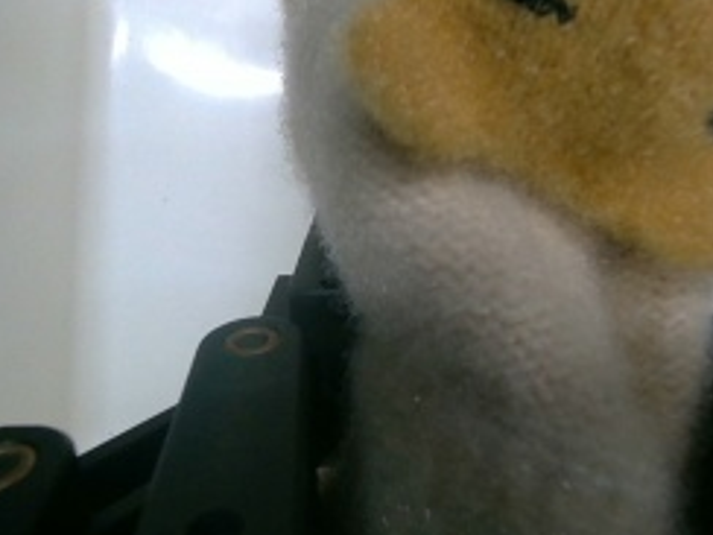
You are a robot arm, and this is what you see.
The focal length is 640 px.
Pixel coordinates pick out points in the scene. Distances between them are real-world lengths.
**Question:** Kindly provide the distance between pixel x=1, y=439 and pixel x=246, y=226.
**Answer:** ~0.127 m

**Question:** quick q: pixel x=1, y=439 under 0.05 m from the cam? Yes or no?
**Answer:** no

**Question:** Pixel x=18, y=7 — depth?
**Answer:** ~0.189 m

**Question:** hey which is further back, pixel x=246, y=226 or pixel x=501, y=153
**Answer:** pixel x=246, y=226

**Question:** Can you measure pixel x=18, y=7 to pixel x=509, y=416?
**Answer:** ~0.191 m

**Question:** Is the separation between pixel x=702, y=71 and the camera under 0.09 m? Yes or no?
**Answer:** yes

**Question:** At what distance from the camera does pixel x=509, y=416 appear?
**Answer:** ~0.062 m

